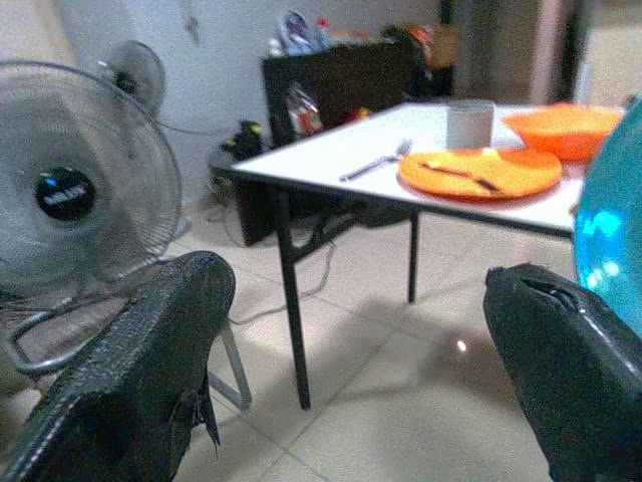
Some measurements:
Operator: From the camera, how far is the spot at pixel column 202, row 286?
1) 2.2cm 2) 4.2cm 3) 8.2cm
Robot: 3
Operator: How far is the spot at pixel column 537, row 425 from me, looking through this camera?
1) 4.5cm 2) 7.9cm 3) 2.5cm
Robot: 2
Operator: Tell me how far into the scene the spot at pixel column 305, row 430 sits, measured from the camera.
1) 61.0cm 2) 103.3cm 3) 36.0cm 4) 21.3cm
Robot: 2
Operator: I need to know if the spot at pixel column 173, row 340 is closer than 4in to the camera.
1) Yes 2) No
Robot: 1
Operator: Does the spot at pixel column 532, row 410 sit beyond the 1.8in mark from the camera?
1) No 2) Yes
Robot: 2
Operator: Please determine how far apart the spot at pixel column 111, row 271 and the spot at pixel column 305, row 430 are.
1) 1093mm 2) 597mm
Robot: 2
